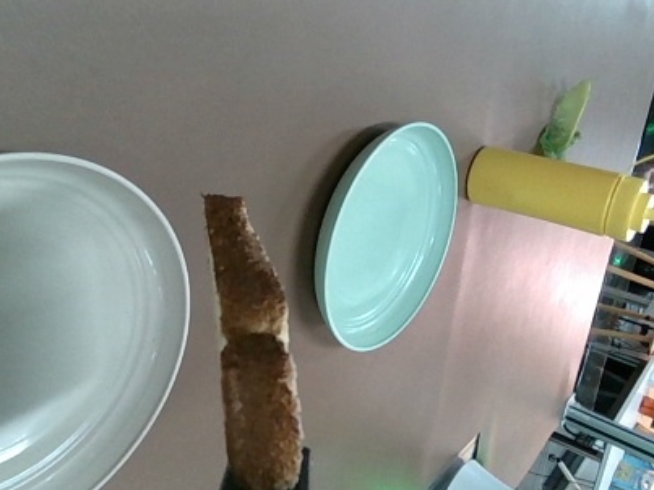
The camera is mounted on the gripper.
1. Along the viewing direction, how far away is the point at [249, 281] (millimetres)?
roughly 166 mm
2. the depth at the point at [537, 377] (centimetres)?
roughly 121.9 cm
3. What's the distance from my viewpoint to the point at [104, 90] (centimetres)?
roughly 30.7 cm
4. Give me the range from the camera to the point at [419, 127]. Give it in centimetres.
roughly 51.4 cm
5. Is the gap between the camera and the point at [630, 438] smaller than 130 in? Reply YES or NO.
YES
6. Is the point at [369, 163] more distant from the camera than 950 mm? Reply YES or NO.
NO
